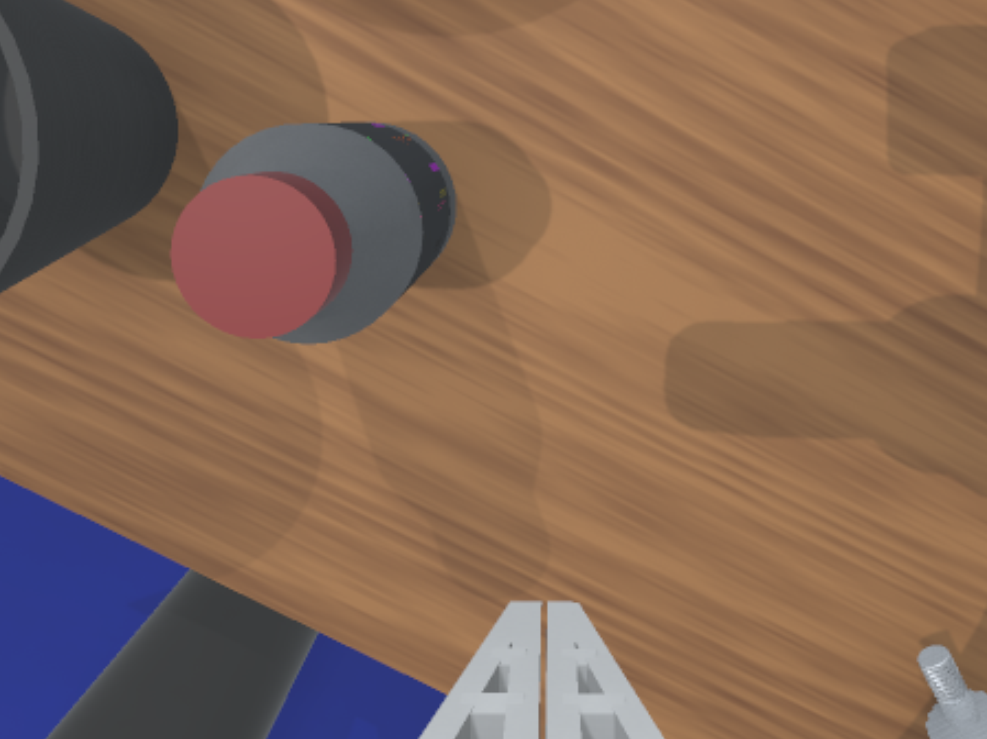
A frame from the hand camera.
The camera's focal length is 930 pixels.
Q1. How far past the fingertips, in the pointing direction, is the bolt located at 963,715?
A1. 13.3 centimetres

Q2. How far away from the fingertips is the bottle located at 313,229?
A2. 8.1 centimetres

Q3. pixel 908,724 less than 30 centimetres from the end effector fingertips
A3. yep

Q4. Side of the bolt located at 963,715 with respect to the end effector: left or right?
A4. right

